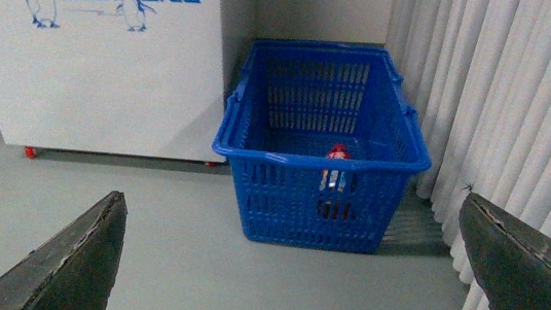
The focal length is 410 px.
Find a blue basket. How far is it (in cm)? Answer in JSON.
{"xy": [307, 96], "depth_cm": 102.9}
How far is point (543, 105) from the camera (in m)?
0.483
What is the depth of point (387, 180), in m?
0.645
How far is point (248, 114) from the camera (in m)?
0.821
